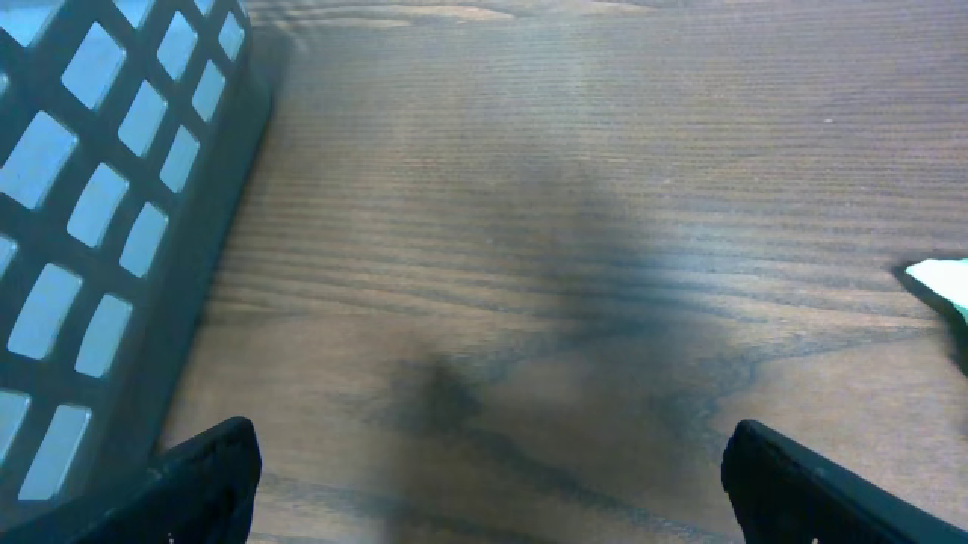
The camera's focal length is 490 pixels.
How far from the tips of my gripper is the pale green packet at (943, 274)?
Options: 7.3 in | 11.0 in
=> 7.3 in
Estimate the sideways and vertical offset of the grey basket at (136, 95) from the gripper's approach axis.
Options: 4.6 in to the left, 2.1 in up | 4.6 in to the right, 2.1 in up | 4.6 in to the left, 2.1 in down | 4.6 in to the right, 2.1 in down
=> 4.6 in to the left, 2.1 in up
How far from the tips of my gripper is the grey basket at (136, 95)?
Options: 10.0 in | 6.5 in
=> 6.5 in
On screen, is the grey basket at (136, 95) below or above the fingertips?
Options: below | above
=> above
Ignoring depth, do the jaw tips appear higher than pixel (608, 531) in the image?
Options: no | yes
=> yes
